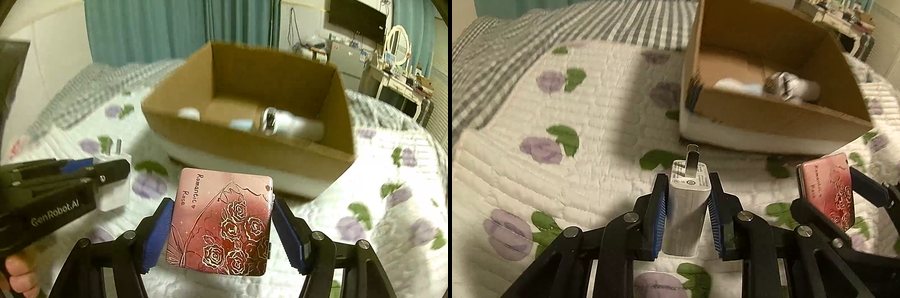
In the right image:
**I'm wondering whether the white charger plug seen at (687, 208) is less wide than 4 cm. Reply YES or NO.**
YES.

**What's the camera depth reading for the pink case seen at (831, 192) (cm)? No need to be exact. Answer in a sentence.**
The depth at the pink case seen at (831, 192) is 12 cm.

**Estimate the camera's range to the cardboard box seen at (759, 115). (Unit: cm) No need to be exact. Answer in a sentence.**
Judging by eye, the cardboard box seen at (759, 115) is 15 cm from the camera.

